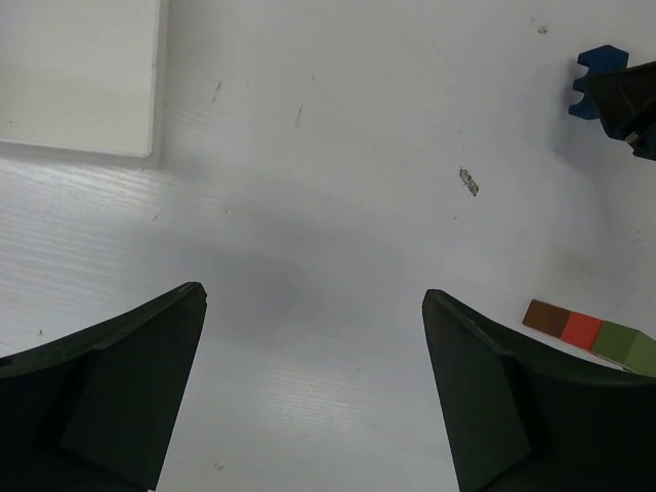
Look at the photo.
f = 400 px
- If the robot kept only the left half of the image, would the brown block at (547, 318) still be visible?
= no
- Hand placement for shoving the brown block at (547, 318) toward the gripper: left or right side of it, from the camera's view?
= right
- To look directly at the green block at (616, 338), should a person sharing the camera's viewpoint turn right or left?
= right
